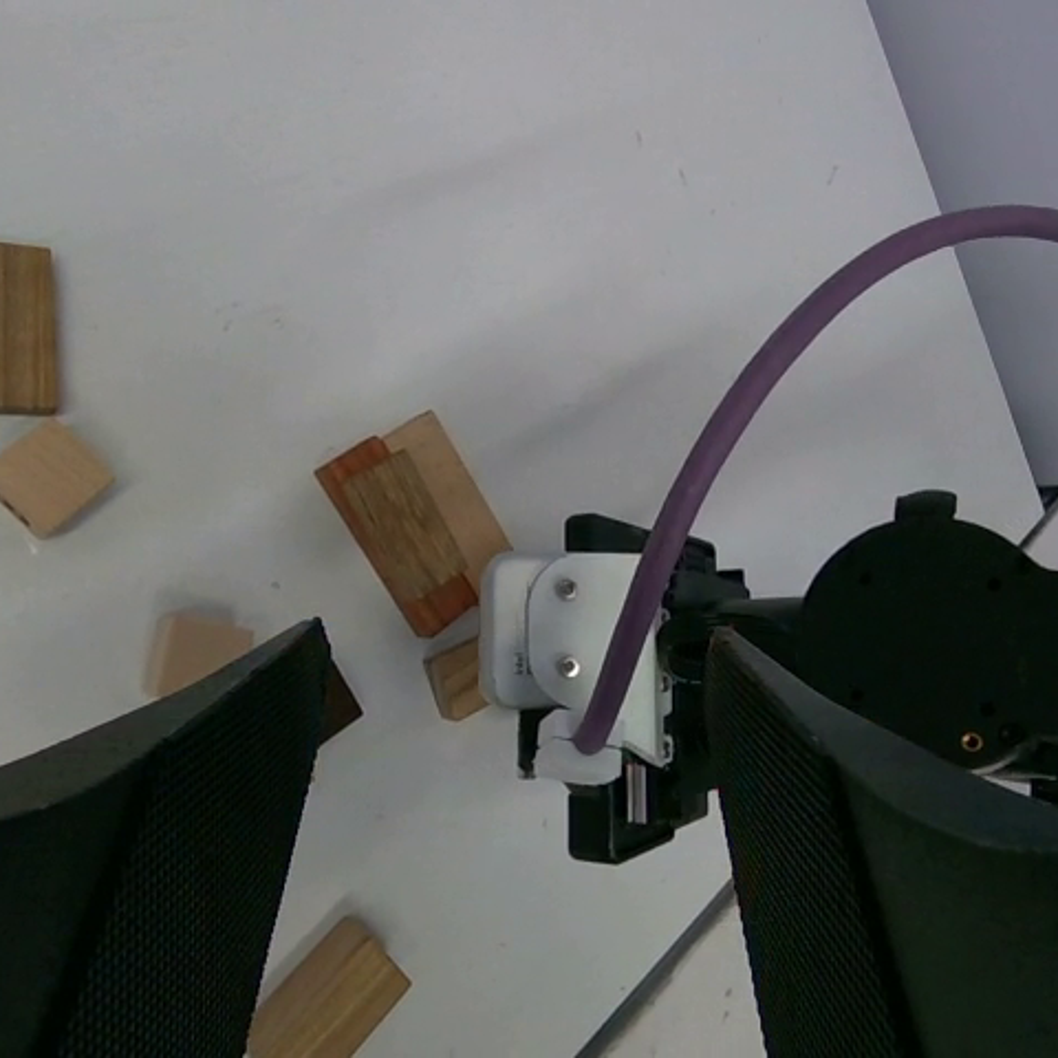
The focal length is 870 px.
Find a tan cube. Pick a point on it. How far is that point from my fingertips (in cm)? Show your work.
Where the fingertips would meet: at (511, 637), depth ~ 14.9 cm
Tan cube: at (47, 474), depth ~ 29.3 cm
Ahead = object depth - fingertip depth = 29.3 - 14.9 = 14.4 cm
Right of the fingertips ~ -16.4 cm
Down from the fingertips ~ -3.8 cm
Straight-line distance = sqrt(ahead**2 + right**2 + down**2) = sqrt(14.4**2 + (-16.4)**2 + (-3.8)**2) = 22.2 cm
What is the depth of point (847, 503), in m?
0.58
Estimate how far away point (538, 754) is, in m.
0.21
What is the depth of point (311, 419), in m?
0.38
